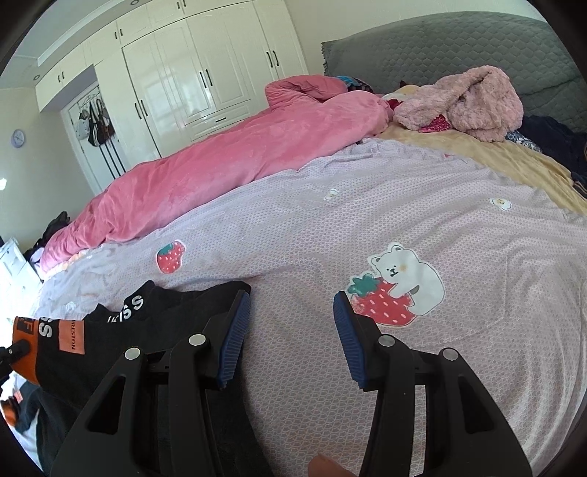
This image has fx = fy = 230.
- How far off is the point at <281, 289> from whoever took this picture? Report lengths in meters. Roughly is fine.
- In camera coordinates, the point at <281, 289> has a depth of 0.23 meters.
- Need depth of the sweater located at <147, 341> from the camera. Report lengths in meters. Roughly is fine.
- The camera sees the sweater located at <147, 341> at a depth of 0.20 meters.
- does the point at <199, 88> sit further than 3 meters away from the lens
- No.
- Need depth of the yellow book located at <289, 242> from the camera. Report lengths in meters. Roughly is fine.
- This photo doesn't show any yellow book.
